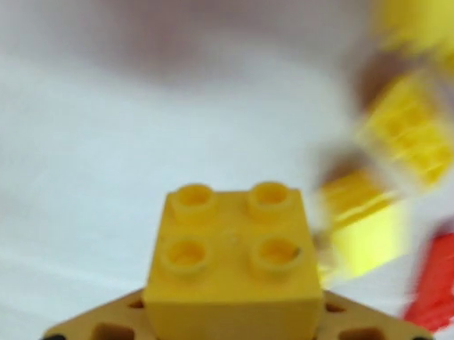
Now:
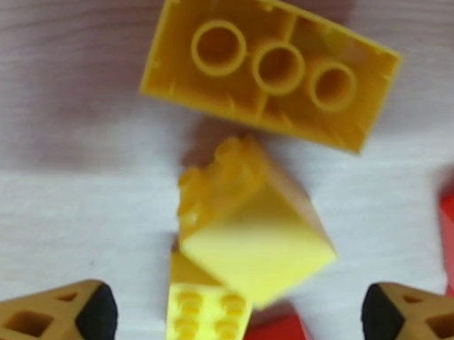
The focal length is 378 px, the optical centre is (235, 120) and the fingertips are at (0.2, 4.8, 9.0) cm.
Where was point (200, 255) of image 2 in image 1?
[352, 235]
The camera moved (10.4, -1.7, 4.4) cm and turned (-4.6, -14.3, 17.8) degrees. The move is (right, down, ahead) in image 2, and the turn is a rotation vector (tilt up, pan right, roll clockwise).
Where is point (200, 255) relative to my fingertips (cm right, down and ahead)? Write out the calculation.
In image 1: (352, 235)
Lens distortion: small
Without the rotation = (352, 235) rotated by (4.6, 14.3, -17.8) degrees = (492, 154)
Disparity in x = 492 - 200 = 292 px
Pixels from centre = 492 - 235 = 257 px
Depth = (focal length × move right - pixels from centre × move ahead) / disparity = (378 × 10.4 - 257 × 4.4) / 292 = (3931.2 - 1130.8) / 292 = 2800.4 / 292 = 9.6 cm
Right of the camera ≈ -0.9 cm
Down from the camera ≈ 3.6 cm
Offset = (right, down, depth) - fingertips = (-0.9, 3.6, 9.6) - (0.2, 4.8, 9.0) = (-1.1, -1.2, 0.6) cm
Between the fingers? maybe
